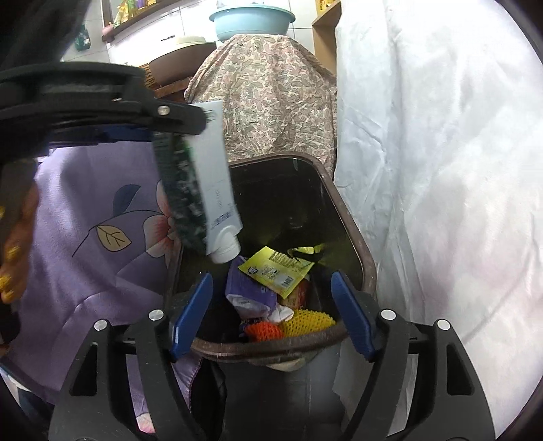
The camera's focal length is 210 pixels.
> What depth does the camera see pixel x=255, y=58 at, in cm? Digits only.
53.8
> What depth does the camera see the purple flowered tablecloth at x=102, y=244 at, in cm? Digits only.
16.8
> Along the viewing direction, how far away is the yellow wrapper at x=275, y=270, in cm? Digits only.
39.7
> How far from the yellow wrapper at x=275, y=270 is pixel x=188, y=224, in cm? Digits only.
27.2
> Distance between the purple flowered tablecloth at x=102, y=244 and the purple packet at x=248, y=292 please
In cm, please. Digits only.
25.3
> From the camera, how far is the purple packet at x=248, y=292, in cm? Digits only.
35.3
